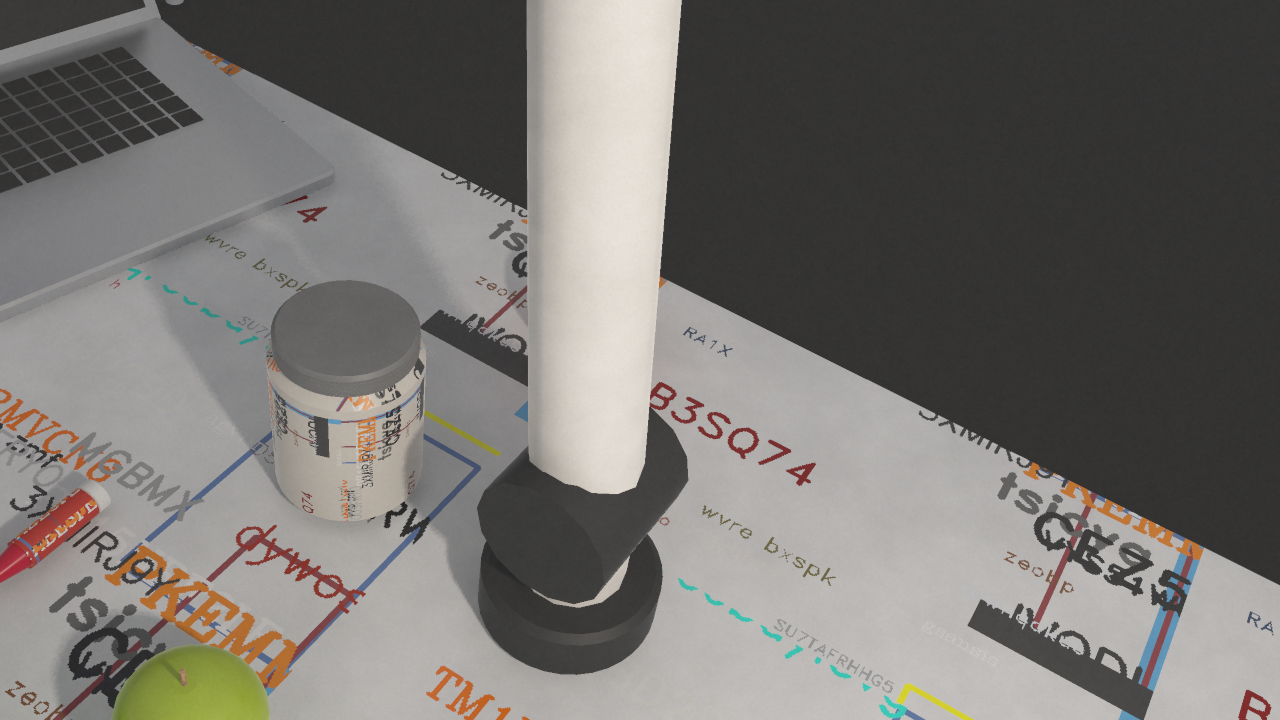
Q: Along the viewing direction, how far away is the spot at pixel x=150, y=249 (cm)?
A: 85.1 cm.
Q: Which one is farther, camera-wise: the spot at pixel x=382, y=275 or the spot at pixel x=294, y=297?
A: The spot at pixel x=382, y=275.
Q: Does the spot at pixel x=203, y=129 appear closer to the camera than the jar at x=347, y=399 in this picture? (Y/N)
A: N.
Q: What's the range from the camera to the marker at x=53, y=528 (cm)?
A: 68.5 cm.
Q: I want to know how far the spot at pixel x=1251, y=676 is from the camera. [cm]
A: 74.4 cm.
Q: is the spot at pixel x=474, y=532 further away than 200 cm from cam
(Y/N)
A: N.
Q: Report the depth value at the spot at pixel x=831, y=154. [cm]
A: 211.9 cm.
Q: Between the spot at pixel x=203, y=129 and the spot at pixel x=150, y=249, what's the distance (cm)?
A: 13.1 cm.
